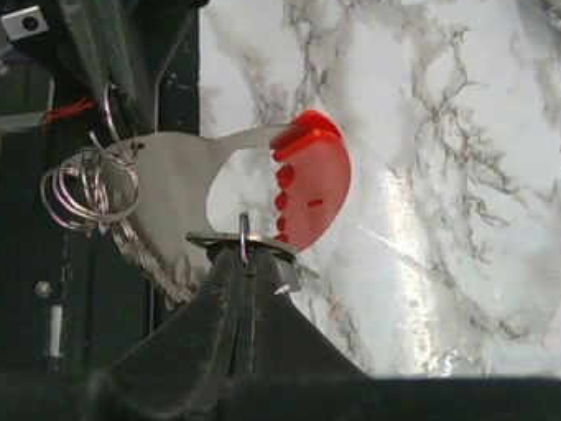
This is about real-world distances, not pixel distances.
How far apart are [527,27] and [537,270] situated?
0.669 feet

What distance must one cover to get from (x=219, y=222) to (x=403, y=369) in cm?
16.4

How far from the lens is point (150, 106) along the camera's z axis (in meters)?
0.185

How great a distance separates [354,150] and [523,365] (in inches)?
7.43

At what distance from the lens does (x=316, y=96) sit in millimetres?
508

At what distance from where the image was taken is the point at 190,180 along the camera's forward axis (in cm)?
18.9

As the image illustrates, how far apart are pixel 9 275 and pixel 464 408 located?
1.599ft

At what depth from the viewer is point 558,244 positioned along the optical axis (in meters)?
0.443

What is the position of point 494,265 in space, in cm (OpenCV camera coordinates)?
(14.5, 3.7, 44.2)

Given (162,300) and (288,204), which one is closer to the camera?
(288,204)

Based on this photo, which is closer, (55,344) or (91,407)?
(91,407)

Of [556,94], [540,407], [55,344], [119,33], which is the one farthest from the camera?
[556,94]

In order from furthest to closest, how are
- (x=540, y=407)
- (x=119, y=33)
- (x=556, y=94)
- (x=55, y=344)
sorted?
(x=556, y=94) > (x=55, y=344) > (x=119, y=33) > (x=540, y=407)

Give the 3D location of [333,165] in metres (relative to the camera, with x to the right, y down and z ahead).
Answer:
(0.018, -0.015, 0.216)

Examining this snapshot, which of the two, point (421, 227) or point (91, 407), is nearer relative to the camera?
point (91, 407)

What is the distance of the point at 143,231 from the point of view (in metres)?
0.182

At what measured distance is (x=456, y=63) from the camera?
0.507 m

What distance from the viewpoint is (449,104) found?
19.44 inches

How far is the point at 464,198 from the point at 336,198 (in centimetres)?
25.6

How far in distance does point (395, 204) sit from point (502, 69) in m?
0.143

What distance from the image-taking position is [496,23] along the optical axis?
51.8cm

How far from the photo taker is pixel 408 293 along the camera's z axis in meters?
0.441

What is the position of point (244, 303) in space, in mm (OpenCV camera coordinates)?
(-6, 15, 109)
